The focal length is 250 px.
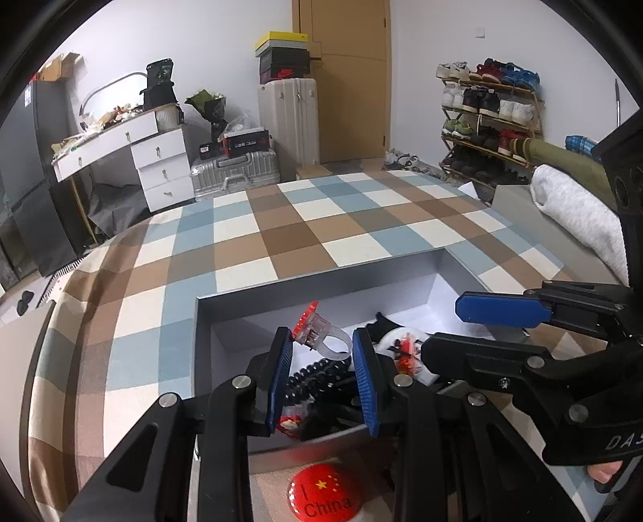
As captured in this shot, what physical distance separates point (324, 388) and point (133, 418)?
0.16m

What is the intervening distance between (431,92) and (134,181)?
7.966 feet

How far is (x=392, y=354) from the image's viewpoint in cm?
14.2

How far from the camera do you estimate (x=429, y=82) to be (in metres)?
1.37

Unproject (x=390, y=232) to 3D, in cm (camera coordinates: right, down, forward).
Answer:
(9.1, -5.5, 31.6)

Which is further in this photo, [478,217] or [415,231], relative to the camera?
[478,217]

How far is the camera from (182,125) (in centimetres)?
110.5

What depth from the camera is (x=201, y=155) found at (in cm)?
115.1

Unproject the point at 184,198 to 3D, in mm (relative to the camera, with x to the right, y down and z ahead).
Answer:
(-865, -483, 1342)

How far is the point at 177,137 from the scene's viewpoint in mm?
1092

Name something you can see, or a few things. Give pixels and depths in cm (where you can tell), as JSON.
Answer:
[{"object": "black coiled hair tie", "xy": [318, 374]}, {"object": "red China badge", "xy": [324, 492]}, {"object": "grey box", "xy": [322, 285], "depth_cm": 16.0}, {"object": "white round badge", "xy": [406, 349], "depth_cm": 14.1}, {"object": "bed", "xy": [281, 241], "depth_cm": 30.5}, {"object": "clear plastic ring", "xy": [326, 335]}]

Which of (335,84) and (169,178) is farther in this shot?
(335,84)

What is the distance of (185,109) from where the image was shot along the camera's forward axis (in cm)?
127.3

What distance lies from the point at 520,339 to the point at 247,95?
198.8 cm

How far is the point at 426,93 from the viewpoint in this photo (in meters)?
1.46

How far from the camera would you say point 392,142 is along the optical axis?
6.878ft

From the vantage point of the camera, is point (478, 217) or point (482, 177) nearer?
point (478, 217)

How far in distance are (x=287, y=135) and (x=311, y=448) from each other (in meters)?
1.55
